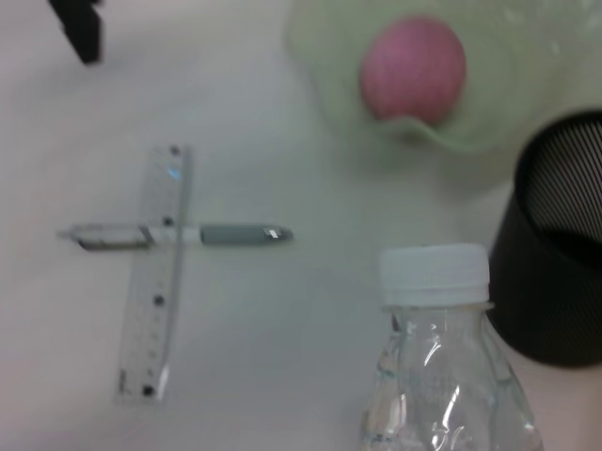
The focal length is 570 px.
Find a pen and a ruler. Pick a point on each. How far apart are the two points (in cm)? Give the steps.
Pen: pixel (95, 237), depth ≈ 35.5 cm
Ruler: pixel (151, 307), depth ≈ 33.4 cm
Difference across the image ≈ 5.8 cm
Depth difference = 35.5 - 33.4 = 2.1 cm
Total distance = √(difference across the image² + depth difference²) = √(5.8² + 2.1²) = 6.2 cm
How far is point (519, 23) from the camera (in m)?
0.405
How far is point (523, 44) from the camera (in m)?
0.397
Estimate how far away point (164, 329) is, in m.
0.326
